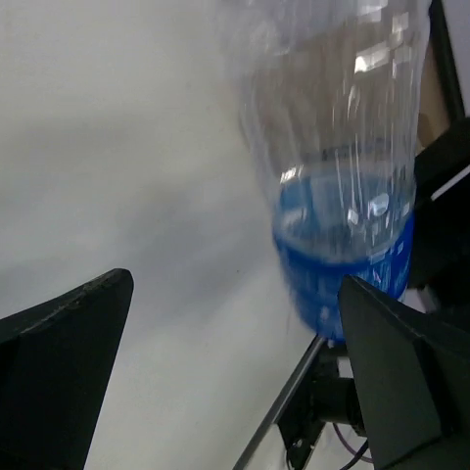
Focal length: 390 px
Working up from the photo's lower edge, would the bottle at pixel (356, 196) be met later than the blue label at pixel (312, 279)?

yes

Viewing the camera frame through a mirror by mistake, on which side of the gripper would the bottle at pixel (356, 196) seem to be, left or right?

left

